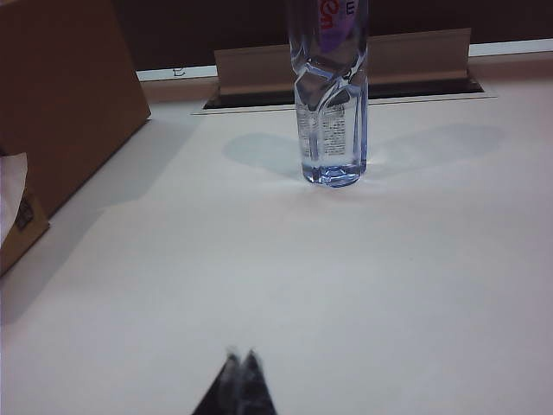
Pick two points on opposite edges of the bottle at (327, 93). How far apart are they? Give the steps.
Real size ≈ 6.0 cm
Edge pixels: (295, 93), (367, 93)
Apparent size = 367 - 295 = 72 px
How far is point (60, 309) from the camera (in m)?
0.283
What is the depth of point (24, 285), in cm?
30.8
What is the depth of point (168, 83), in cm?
68.9
